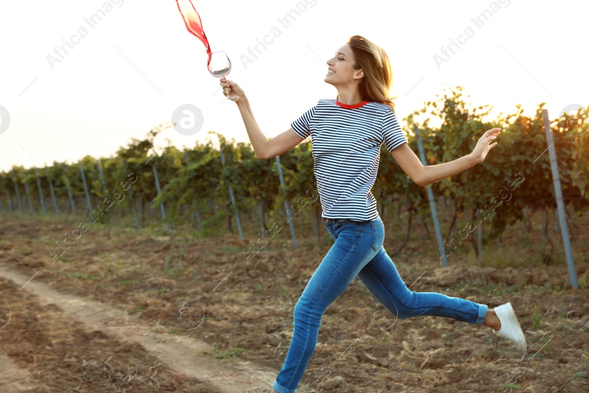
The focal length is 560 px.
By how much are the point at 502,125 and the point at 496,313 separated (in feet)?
19.8

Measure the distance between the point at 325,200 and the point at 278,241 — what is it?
9.53m

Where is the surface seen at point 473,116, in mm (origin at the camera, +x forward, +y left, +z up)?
(8370, -2641, 1170)

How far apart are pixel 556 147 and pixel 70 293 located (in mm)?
7126

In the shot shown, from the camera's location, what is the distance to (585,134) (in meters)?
6.85

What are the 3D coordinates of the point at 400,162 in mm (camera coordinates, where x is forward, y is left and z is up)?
(2589, -486, 153)

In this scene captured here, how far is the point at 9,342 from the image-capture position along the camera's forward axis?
4.91m

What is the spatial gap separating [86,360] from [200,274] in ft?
14.1

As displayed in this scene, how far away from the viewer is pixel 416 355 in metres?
4.25

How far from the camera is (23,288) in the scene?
7891mm

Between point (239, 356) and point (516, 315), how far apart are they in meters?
2.85

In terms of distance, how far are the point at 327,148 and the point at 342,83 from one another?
32 centimetres

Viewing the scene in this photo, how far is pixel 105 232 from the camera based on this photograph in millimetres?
16161

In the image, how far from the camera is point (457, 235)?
30.9ft

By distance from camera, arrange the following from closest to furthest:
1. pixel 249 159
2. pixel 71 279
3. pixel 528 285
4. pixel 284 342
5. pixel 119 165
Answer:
pixel 284 342 < pixel 528 285 < pixel 71 279 < pixel 249 159 < pixel 119 165

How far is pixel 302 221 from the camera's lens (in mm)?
13305

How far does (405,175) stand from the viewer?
9899 millimetres

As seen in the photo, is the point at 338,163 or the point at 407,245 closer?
the point at 338,163

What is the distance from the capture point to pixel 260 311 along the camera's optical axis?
19.7ft

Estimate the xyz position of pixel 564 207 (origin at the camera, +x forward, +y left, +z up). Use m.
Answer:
(6.74, -3.21, -0.14)

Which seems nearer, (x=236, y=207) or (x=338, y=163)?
(x=338, y=163)

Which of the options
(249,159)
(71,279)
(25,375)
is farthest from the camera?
(249,159)

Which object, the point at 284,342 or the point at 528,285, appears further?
the point at 528,285
